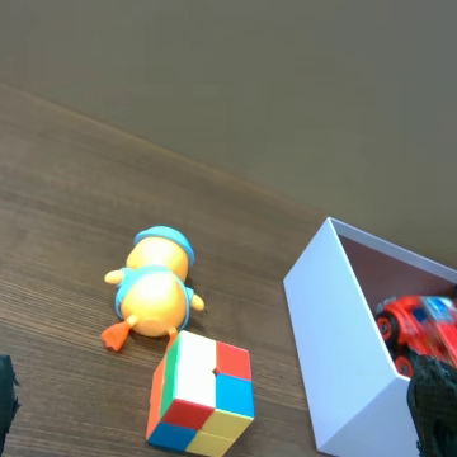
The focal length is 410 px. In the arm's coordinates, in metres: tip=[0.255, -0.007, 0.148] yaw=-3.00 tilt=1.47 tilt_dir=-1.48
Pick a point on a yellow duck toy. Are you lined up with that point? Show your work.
Yellow duck toy: pixel (155, 300)
Spot straight below the gripper: below the image
Offset right in the image: about 0.012 m
Offset up in the image: about 0.156 m
Image right, in the arm's axes = (cos(yaw), sin(yaw)) = (cos(-3.00), sin(-3.00)) = (-0.990, -0.141)
Image up, in the arm's axes = (-sin(yaw), cos(yaw)) = (0.141, -0.990)
Move = offset right * image right + offset up * image up = 0.012 * (-0.990, -0.141) + 0.156 * (0.141, -0.990) = (0.010, -0.156) m
New position = tip + move = (0.255, -0.007) + (0.010, -0.156) = (0.265, -0.163) m
Distance to move = sqrt(0.010^2 + (-0.156)^2) = 0.156 m
Lined up (within 0.02 m)? 0.156 >= 0.02, so no
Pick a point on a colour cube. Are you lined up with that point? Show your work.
Colour cube: pixel (201, 413)
Spot straight below the gripper: below the image
Offset right in the image: about 0.048 m
Offset up in the image: about 0.075 m
Image right, in the arm's axes = (cos(yaw), sin(yaw)) = (cos(-3.00), sin(-3.00)) = (-0.990, -0.141)
Image up, in the arm's axes = (-sin(yaw), cos(yaw)) = (0.141, -0.990)
Move = offset right * image right + offset up * image up = 0.048 * (-0.990, -0.141) + 0.075 * (0.141, -0.990) = (-0.037, -0.081) m
New position = tip + move = (0.255, -0.007) + (-0.037, -0.081) = (0.218, -0.088) m
Distance to move = sqrt((-0.037)^2 + (-0.081)^2) = 0.089 m
Lined up (within 0.02 m)? 0.089 >= 0.02, so no
